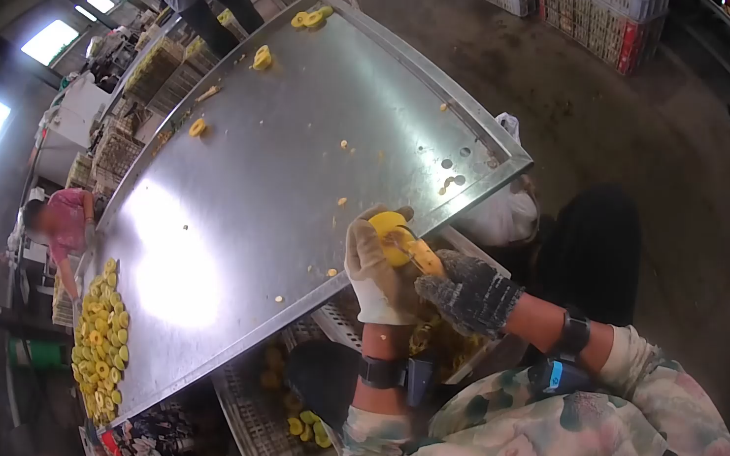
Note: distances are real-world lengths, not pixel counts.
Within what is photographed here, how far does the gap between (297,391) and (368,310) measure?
10.63 inches

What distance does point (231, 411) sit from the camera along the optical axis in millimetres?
681

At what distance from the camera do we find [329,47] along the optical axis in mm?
729

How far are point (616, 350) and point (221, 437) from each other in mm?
1253

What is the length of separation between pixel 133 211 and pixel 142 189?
0.100 meters

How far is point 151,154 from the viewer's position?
102.7 cm

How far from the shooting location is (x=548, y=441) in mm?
179

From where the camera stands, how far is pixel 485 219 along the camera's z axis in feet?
1.914

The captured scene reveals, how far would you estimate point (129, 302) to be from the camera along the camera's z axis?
2.695ft

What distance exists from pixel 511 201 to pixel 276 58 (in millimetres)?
811

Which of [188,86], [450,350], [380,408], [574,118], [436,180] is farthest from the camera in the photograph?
[188,86]

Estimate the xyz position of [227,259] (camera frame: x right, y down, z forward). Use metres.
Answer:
(-0.323, 0.071, 0.656)

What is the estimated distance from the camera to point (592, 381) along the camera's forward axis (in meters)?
0.229

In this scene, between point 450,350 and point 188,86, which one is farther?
point 188,86

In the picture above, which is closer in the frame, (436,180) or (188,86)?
(436,180)

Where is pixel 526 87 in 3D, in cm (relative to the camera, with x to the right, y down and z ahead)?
(54.2, -48.7, 84.2)

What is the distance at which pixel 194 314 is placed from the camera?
658mm

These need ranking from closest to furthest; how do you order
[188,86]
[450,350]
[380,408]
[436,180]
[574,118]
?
1. [380,408]
2. [436,180]
3. [450,350]
4. [574,118]
5. [188,86]

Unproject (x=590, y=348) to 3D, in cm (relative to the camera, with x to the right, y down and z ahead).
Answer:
(23.5, 12.4, 23.3)

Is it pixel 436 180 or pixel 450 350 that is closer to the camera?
pixel 436 180

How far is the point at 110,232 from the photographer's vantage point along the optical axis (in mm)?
1064

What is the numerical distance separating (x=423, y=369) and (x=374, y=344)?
6.3cm

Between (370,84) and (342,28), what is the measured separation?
29.7 centimetres
